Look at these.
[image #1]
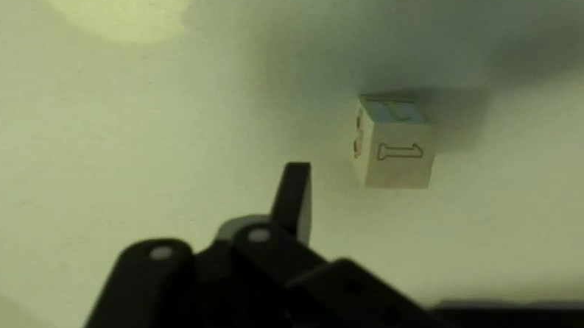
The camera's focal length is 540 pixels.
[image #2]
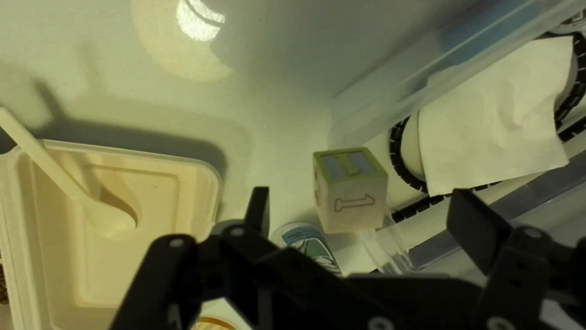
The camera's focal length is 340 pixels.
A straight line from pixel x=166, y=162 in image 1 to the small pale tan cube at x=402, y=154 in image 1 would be 4.0in long.
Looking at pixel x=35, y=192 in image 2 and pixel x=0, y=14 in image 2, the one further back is pixel x=35, y=192 in image 2.
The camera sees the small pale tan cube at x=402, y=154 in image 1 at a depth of 8.4in.
